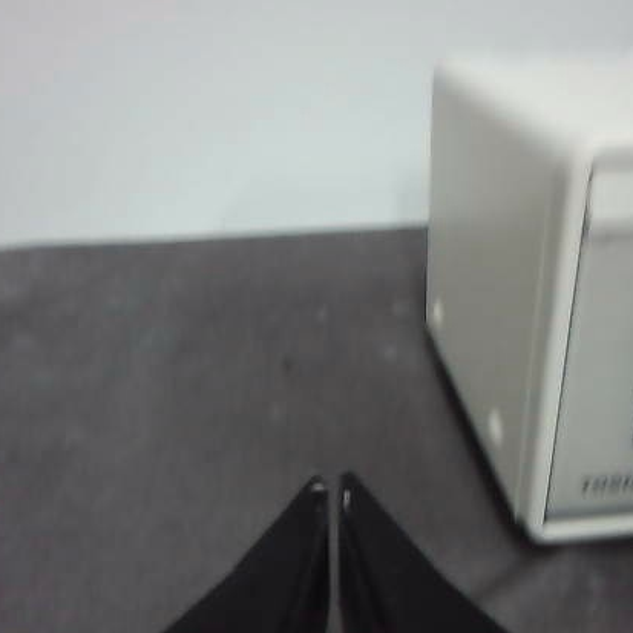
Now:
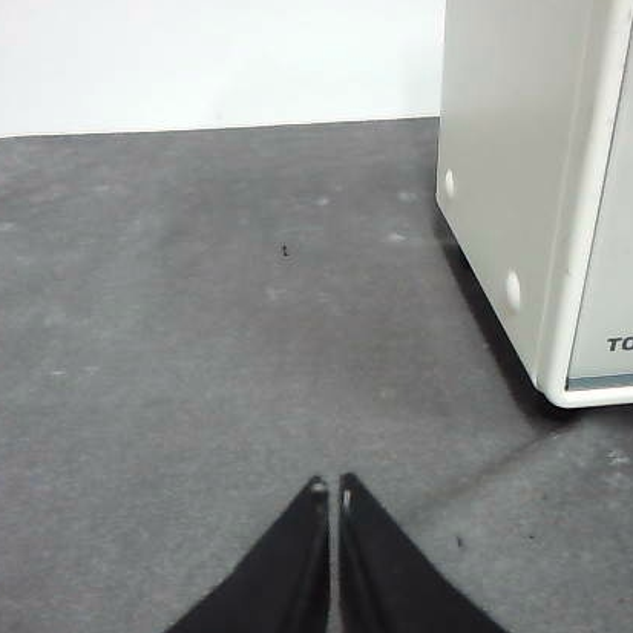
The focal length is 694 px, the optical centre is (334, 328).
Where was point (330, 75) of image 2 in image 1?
[328, 190]
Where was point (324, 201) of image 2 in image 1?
[323, 314]
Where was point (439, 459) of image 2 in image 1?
hidden
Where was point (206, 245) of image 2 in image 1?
[213, 361]
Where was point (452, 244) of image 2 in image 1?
[443, 365]
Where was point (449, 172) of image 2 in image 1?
[438, 302]
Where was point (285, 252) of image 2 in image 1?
[288, 367]
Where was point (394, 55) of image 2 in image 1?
[387, 172]
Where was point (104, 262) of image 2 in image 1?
[119, 378]
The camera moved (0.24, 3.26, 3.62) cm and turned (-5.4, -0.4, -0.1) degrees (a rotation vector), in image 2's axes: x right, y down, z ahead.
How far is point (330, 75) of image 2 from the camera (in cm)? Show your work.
Match in image 1: (328, 190)
Lens distortion: small
Without the rotation = (328, 190) rotated by (5.4, 0.4, 0.1) degrees = (333, 120)
Disparity in y = 120 - 75 = 45 px
Pixels from centre = 120 - 328 = -208 px
Depth = (focal length · move down - pixels from centre · move ahead) / disparity = (694 · 3.26 - (-208) · 3.62) / 45 = (2262.44 - (-752.96)) / 45 = 3015.4 / 45 = 67.0 cm
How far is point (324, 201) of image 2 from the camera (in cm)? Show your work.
Match in image 1: (323, 314)
Lens distortion: small
Without the rotation = (323, 314) rotated by (5.4, 0.4, 0.1) degrees = (328, 248)
Disparity in y = 248 - 201 = 47 px
Pixels from centre = 248 - 328 = -80 px
Depth = (focal length · move down - pixels from centre · move ahead) / disparity = (694 · 3.26 - (-80) · 3.62) / 47 = (2262.44 - (-289.6)) / 47 = 2552.04 / 47 = 54.3 cm
